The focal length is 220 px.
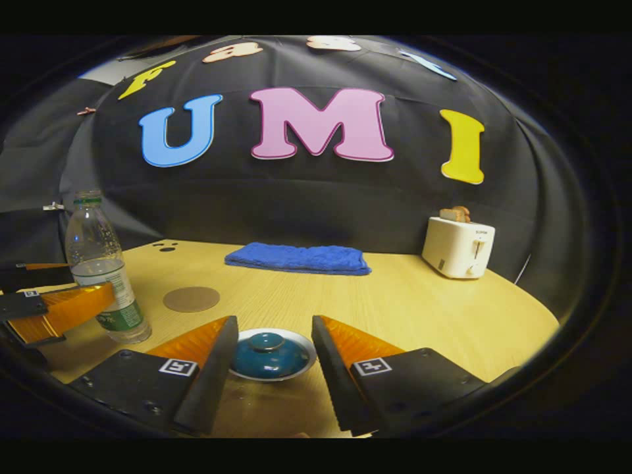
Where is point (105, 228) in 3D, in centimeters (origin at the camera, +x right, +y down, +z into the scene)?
(-20.8, -1.2, 13.0)

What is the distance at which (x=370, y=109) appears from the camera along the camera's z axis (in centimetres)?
48.9

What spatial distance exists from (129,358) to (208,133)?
2.220 feet

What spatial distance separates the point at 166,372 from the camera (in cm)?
5.1

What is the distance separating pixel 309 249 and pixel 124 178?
0.775 meters

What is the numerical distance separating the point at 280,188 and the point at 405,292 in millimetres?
437

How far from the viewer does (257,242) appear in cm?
62.7

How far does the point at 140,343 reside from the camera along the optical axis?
155 mm

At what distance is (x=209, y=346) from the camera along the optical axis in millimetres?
90

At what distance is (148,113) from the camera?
471 millimetres

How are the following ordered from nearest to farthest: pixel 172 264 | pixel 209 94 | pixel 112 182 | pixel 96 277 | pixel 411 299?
pixel 96 277 → pixel 411 299 → pixel 172 264 → pixel 209 94 → pixel 112 182

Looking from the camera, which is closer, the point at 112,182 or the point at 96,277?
the point at 96,277

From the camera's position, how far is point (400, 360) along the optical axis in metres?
0.076

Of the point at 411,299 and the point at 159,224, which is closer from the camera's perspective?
the point at 411,299

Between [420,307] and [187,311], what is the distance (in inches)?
15.04

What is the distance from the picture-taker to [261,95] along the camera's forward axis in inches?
19.36

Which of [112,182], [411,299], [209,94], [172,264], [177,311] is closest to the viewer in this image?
[177,311]

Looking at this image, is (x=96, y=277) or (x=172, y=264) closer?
(x=96, y=277)

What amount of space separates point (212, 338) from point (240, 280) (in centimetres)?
30.7

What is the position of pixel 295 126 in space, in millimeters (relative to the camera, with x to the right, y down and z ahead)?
(-43, -352, 512)

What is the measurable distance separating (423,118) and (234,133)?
0.575m

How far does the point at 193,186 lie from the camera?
56.8cm

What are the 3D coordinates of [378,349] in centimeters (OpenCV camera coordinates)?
(3.8, 6.9, 9.8)
